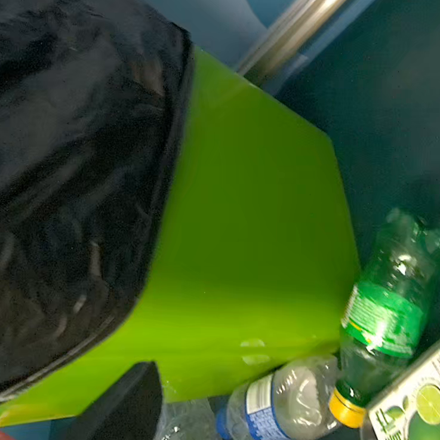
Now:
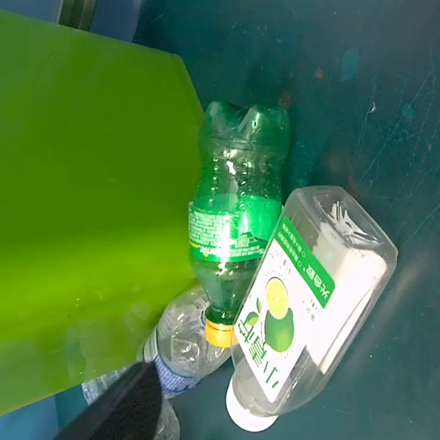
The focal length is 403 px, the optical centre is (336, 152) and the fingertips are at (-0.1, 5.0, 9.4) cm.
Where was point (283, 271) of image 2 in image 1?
out of view
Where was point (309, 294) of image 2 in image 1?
out of view
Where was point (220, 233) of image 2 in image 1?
[380, 323]
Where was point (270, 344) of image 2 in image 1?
out of view
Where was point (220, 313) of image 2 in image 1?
[348, 390]
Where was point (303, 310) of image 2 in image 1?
out of view
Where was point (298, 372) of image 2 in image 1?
out of view
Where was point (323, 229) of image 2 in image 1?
out of view
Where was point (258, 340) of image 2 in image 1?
[398, 434]
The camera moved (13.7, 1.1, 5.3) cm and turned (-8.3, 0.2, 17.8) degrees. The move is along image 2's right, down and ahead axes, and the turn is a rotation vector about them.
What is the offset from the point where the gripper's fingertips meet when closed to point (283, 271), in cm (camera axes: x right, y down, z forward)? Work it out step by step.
Match in image 1: out of view, so can't triangulate
Depth by eye: about 23.3 cm
Right of the camera: about -3.0 cm
Down from the camera: about 6.4 cm
From the fingertips = (right, down, depth) - fingertips = (-3.0, 6.4, 23.3) - (-0.1, 5.0, 9.4) = (-2.9, 1.4, 13.9) cm
Would closing now pinch that exact spot? no
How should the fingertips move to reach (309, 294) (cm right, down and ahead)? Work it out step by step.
Match in image 1: out of view, so can't triangulate
Depth by eye: about 21.7 cm
Right of the camera: about -1.5 cm
Down from the camera: about 7.2 cm
From the fingertips = (right, down, depth) - fingertips = (-1.5, 7.2, 21.7) - (-0.1, 5.0, 9.4) = (-1.4, 2.2, 12.3) cm
Would closing now pinch that exact spot? no
